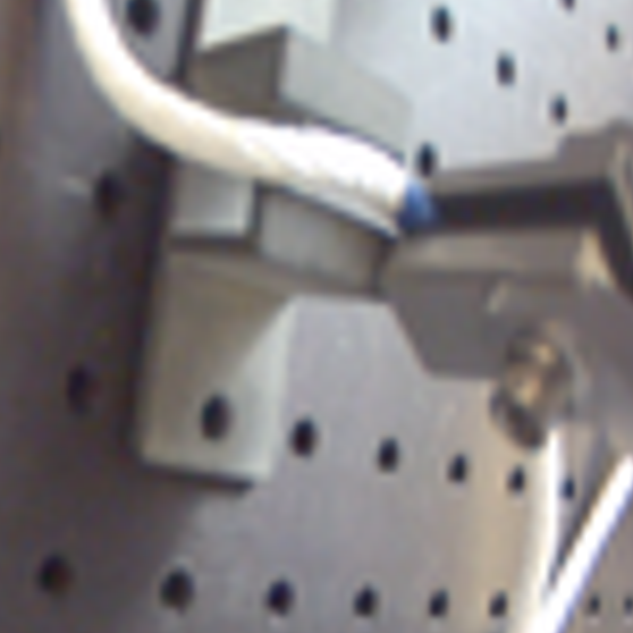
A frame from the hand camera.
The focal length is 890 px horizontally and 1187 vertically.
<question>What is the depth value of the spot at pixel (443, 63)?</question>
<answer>It's about 19.8 cm away.</answer>
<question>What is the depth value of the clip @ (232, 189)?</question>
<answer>It's about 14.1 cm away.</answer>
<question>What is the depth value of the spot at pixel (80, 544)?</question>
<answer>It's about 14.3 cm away.</answer>
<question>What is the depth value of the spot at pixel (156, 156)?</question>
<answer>It's about 14.9 cm away.</answer>
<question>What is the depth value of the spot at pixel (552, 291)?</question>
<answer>It's about 10.8 cm away.</answer>
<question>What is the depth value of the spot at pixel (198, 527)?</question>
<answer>It's about 15.9 cm away.</answer>
